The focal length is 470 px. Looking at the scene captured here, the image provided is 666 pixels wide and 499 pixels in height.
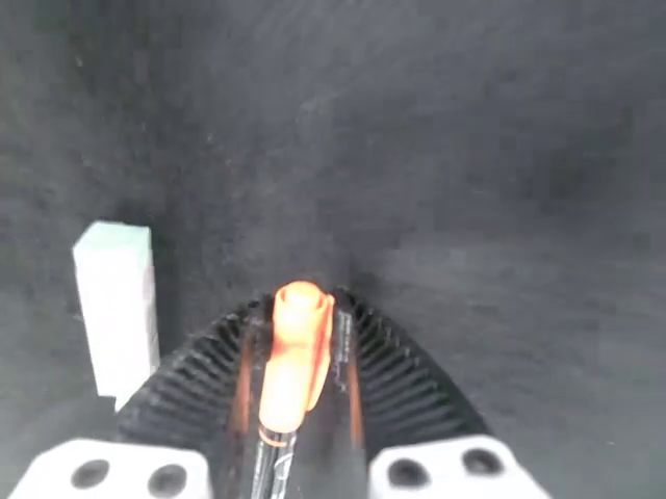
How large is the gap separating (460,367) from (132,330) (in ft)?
0.39

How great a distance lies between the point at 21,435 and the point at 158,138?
0.16 metres

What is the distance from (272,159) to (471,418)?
0.288 ft

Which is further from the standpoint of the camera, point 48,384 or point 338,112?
point 48,384

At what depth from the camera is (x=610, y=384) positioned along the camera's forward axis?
183 millimetres

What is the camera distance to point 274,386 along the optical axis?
0.444 ft

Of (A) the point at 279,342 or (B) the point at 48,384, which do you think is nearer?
(A) the point at 279,342

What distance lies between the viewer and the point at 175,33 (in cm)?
12.2

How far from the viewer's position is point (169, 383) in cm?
9.6

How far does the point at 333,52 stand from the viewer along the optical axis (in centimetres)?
12.3

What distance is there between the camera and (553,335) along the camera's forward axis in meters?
0.17

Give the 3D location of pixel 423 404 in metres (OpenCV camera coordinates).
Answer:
(0.019, 0.031, 0.092)

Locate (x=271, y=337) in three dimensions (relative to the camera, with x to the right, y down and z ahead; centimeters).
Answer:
(-1.5, 2.5, 12.7)

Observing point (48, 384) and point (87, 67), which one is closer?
point (87, 67)

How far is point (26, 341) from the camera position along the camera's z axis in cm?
17.7

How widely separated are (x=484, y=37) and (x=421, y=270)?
7.2 cm

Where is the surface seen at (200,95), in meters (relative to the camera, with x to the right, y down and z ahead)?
(-0.035, -0.041, 0.130)

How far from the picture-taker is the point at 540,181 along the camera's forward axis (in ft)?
0.46

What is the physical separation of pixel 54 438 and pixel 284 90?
184 millimetres

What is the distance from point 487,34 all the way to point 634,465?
19.9cm

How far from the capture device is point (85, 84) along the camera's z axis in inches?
5.06
